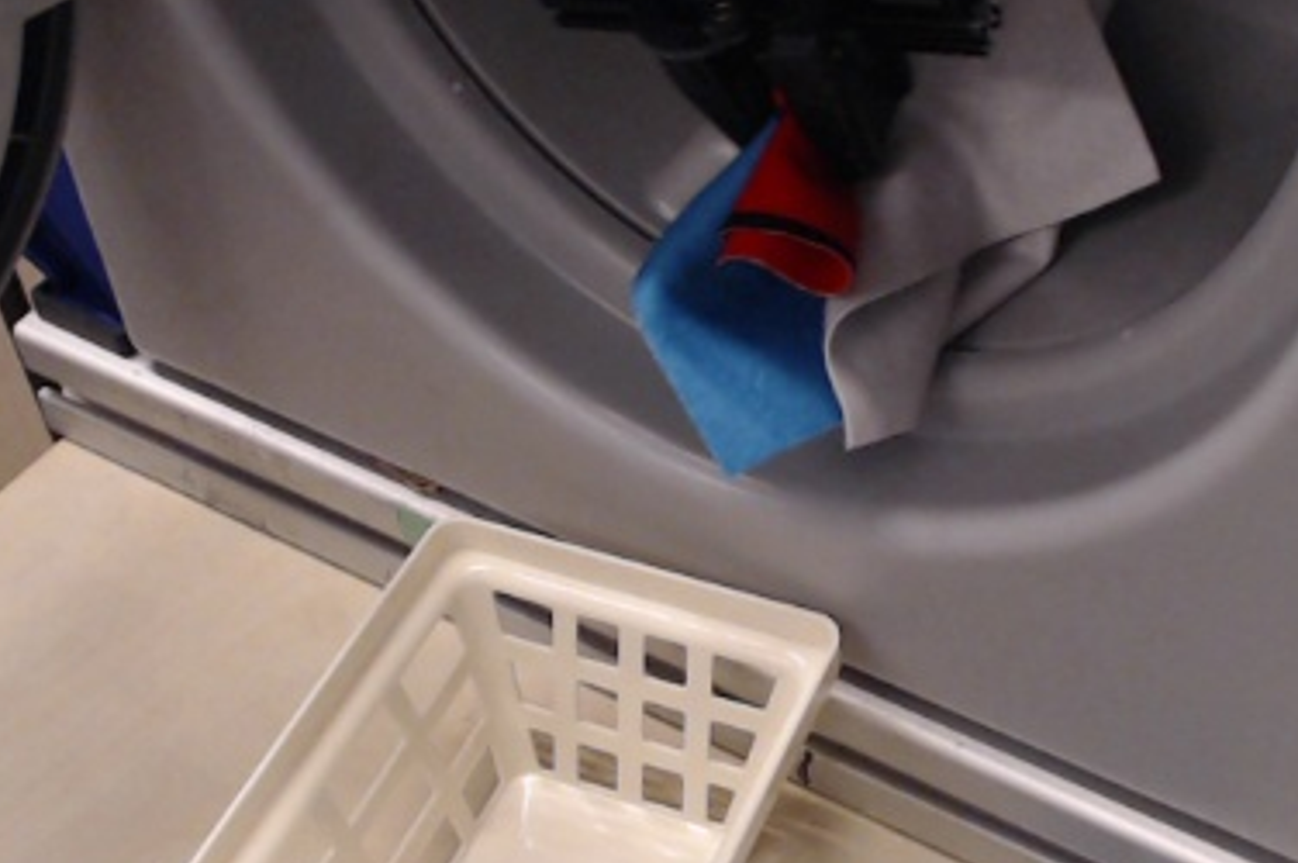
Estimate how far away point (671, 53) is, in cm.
42.5
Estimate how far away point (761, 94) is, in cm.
44.9
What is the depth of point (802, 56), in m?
0.409
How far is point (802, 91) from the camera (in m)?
0.422
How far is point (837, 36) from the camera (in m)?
0.404
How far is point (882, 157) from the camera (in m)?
0.443
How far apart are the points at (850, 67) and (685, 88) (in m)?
0.042
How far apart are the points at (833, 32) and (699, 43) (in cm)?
3.3
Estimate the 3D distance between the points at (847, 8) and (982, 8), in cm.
2.7
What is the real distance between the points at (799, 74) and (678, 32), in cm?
2.7
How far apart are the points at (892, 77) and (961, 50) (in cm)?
4.5
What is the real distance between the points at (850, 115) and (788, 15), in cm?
2.4
